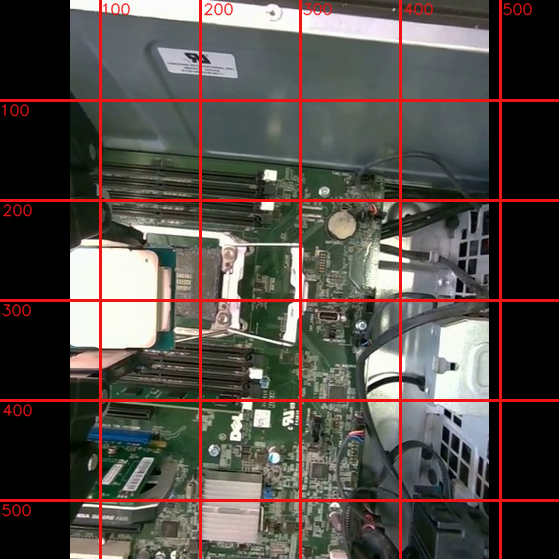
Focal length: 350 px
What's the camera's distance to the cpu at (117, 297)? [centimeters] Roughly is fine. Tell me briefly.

That's 15 cm.

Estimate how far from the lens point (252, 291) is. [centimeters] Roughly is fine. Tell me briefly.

Maybe 25 cm.

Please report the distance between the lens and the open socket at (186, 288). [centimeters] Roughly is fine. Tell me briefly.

Its depth is about 25 cm.

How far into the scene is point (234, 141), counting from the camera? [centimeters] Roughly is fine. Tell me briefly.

The camera is 22 cm from point (234, 141).

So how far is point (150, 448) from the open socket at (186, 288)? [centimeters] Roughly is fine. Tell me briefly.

11 cm or so.

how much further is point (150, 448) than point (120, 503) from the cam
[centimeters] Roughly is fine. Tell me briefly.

I'd say 5 cm.

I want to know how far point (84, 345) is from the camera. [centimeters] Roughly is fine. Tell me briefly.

It's 15 cm away.

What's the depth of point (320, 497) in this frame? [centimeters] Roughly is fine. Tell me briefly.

Its depth is about 25 cm.

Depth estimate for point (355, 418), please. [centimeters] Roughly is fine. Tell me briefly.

Looks like 26 cm.

